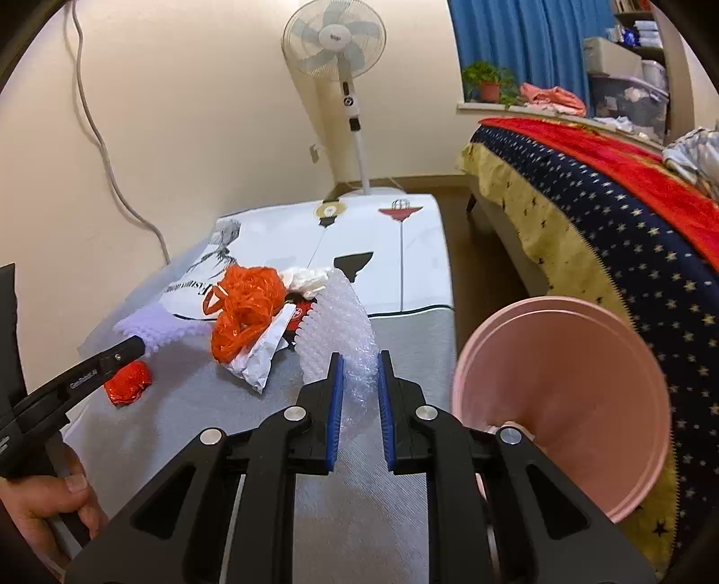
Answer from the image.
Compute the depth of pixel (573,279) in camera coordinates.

0.327 m.

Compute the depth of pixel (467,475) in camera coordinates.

0.052 m.

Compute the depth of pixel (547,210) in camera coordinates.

0.403 m.

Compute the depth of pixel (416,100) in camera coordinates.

1.175 m.

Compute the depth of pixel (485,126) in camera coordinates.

0.785 m.

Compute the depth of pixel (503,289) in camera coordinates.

0.827 m.

